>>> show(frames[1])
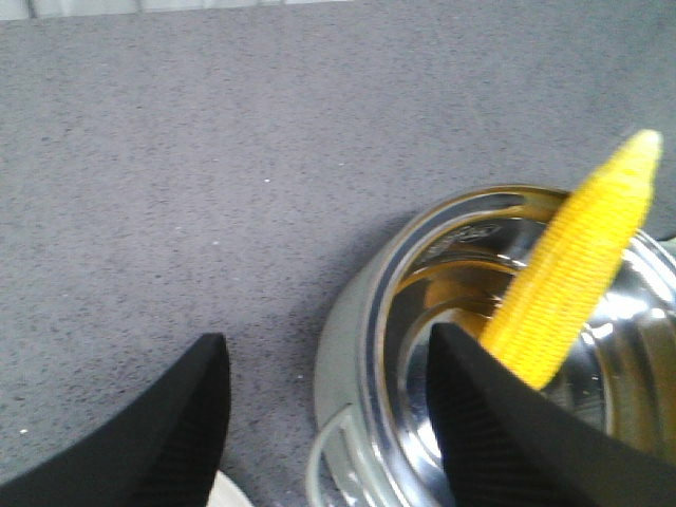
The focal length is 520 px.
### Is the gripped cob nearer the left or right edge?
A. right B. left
A. right

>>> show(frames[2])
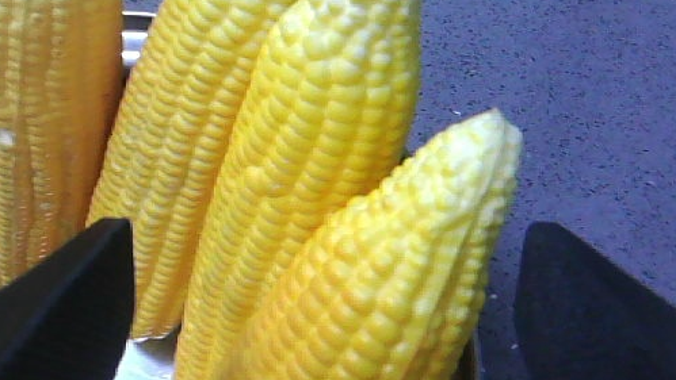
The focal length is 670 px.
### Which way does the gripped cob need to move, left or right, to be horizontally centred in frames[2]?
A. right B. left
A. right

